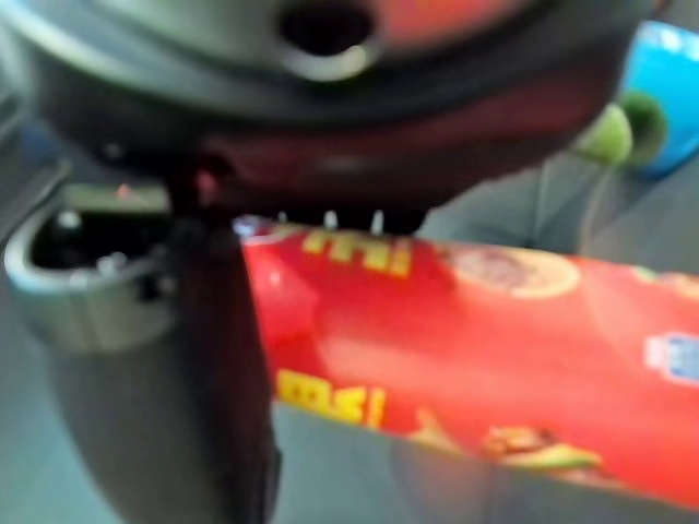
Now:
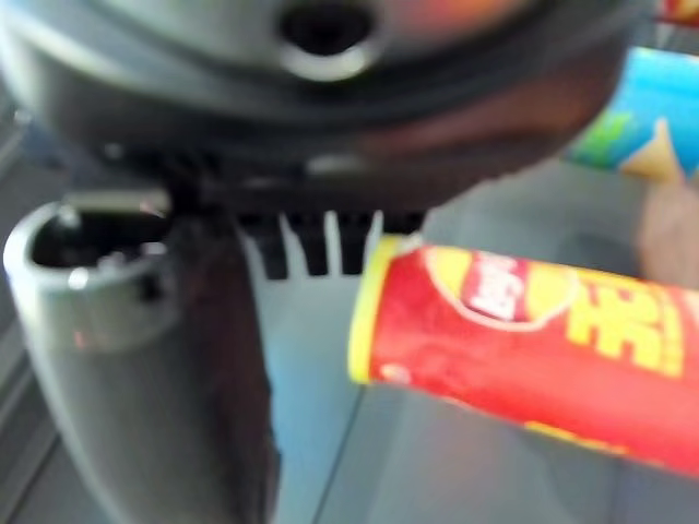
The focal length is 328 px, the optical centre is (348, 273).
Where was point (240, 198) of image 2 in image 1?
on the gripper
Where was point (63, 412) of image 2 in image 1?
on the gripper
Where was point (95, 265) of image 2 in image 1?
on the gripper
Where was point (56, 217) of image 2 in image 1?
on the gripper
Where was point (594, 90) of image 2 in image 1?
on the gripper
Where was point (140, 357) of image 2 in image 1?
on the gripper
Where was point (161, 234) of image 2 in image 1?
on the gripper
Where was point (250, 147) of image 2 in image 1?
on the gripper
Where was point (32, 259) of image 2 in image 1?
on the gripper
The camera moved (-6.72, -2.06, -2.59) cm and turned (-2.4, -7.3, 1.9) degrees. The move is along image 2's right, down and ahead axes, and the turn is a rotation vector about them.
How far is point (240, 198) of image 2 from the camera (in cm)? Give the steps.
In image 1: it moves with the camera, so can't triangulate
Depth by eye: about 6.4 cm
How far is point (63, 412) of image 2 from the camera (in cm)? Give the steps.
In image 1: it moves with the camera, so can't triangulate
Depth by eye: about 6.0 cm
